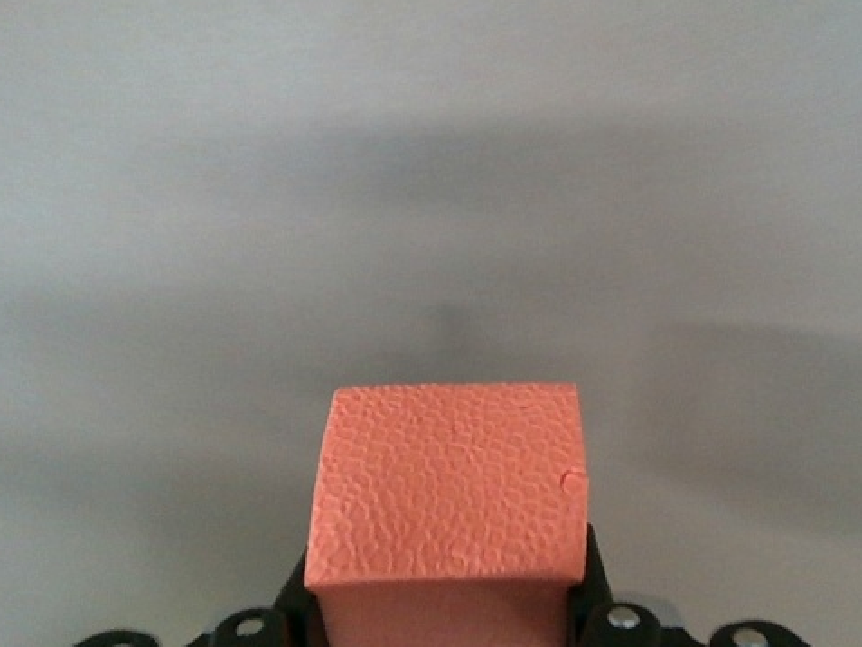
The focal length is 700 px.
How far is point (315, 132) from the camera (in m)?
0.309
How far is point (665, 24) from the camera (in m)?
0.249
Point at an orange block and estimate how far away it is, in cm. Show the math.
Pixel: (447, 537)
Edge pixels: (308, 560), (582, 560)
Size in the image = 582 - 308 = 274 px
Real size ≈ 4.9 cm
Depth = focal length * real size / size in the image = 700 * 4.9 / 274 = 12.5 cm
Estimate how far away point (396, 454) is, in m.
0.140
